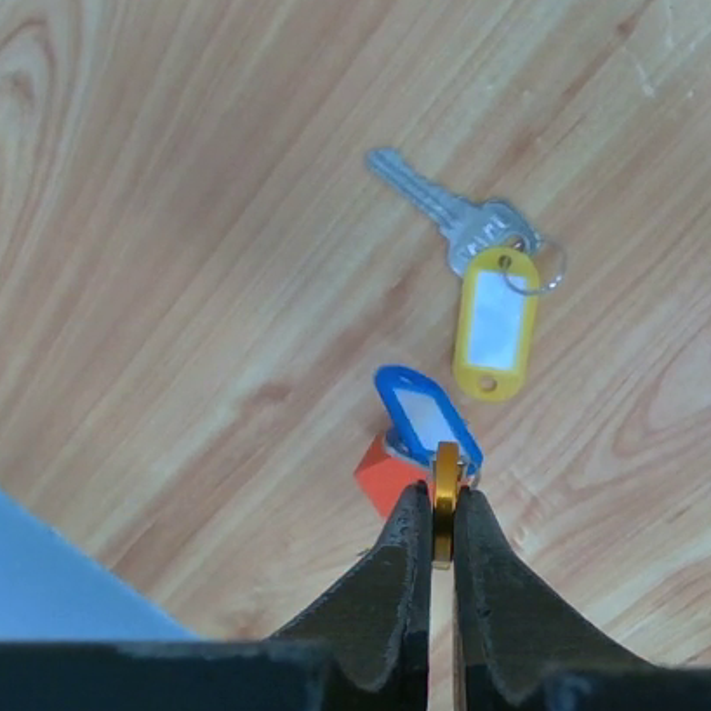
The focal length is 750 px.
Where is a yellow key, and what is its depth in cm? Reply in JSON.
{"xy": [498, 310], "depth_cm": 22.0}
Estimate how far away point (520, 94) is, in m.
0.20
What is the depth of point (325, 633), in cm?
7.8
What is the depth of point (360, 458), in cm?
25.4
